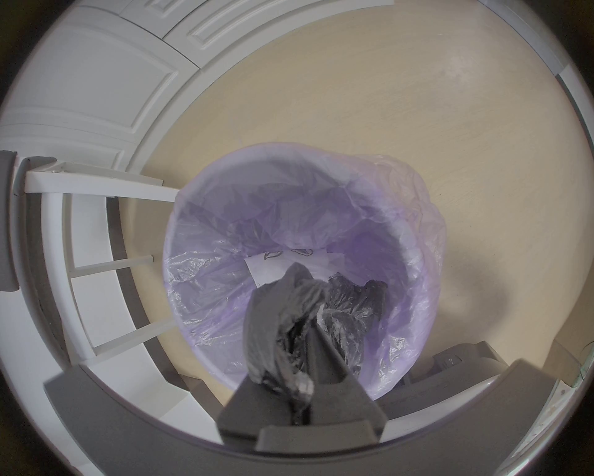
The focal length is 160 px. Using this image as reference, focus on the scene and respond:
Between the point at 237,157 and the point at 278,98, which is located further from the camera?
the point at 278,98

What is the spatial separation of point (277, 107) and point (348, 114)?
180mm

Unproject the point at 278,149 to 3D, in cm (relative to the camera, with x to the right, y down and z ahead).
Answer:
(-1.1, -5.3, 8.9)

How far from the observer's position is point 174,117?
0.45 metres

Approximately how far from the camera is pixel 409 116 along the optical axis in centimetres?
24.8

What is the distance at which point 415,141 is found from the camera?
25.2cm

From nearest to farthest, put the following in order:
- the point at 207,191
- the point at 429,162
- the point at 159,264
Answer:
the point at 207,191 < the point at 429,162 < the point at 159,264

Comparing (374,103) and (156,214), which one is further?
(156,214)

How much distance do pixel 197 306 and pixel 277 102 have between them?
0.47 meters

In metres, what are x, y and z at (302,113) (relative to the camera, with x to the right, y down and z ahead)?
(0.012, -0.295, 0.321)

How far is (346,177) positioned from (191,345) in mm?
218

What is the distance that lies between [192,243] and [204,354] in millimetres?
123

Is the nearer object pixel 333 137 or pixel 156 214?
pixel 333 137

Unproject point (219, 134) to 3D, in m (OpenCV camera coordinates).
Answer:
(-0.233, -0.307, 0.399)

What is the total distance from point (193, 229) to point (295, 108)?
0.37 m

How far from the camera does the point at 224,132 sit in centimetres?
39.2

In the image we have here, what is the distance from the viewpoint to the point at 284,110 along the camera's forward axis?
33.3 centimetres

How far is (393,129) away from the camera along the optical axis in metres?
0.26

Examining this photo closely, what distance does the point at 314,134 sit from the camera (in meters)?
0.32

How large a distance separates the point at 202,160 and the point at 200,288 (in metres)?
0.44

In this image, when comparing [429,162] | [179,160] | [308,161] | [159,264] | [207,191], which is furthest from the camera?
[159,264]

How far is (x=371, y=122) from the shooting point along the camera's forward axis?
27.7 cm

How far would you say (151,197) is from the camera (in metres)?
0.22
